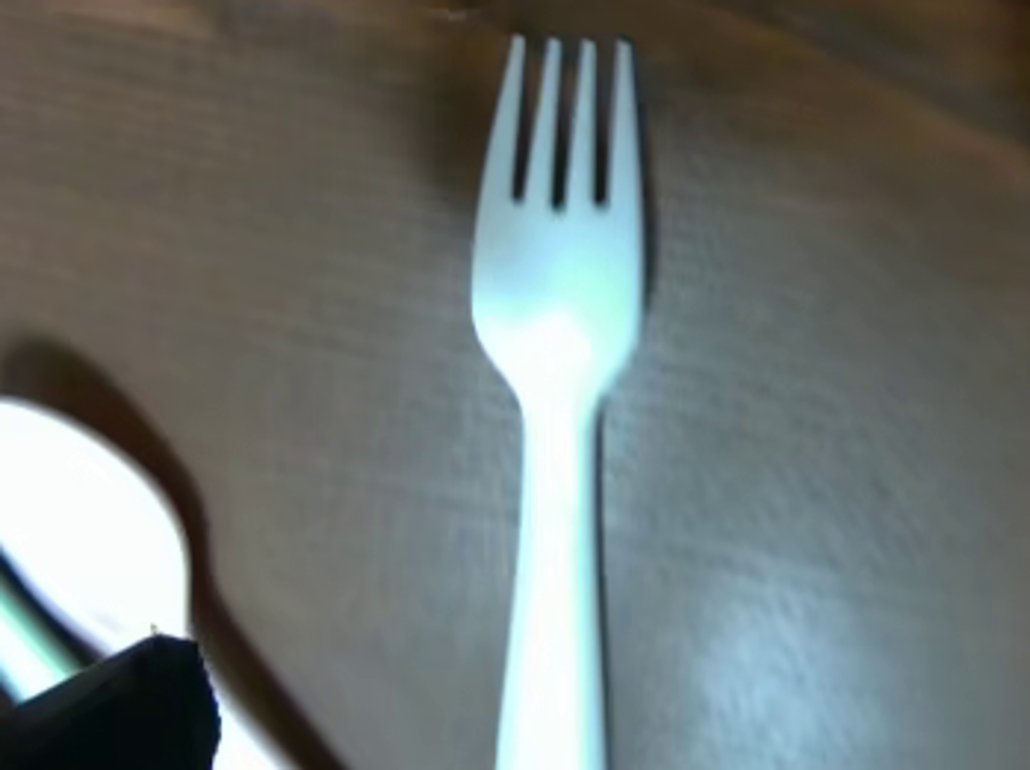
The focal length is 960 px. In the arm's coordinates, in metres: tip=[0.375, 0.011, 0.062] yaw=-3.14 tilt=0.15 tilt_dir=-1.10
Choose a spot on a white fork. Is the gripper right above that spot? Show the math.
White fork: pixel (556, 249)
Going straight down, the gripper lands at: (669, 423)
Gap right in the image ≈ -0.017 m
Gap up in the image ≈ 0.031 m
Image right, in the arm's axes = (cos(yaw), sin(yaw)) = (cos(-3.14), sin(-3.14)) = (-1.000, -0.002)
Image up, in the arm's axes = (-sin(yaw), cos(yaw)) = (0.002, -1.000)
Move = gap right × image right + gap up × image up = -0.017 × (-1.000, -0.002) + 0.031 × (0.002, -1.000) = (0.017, -0.031) m
Target = tip + move = (0.375, 0.011) + (0.017, -0.031) = (0.392, -0.020) m
Length of the move = √(0.017² + (-0.031)²) = 0.035 m
Lined up (within 0.02 m)? 0.035 ≥ 0.02, so no
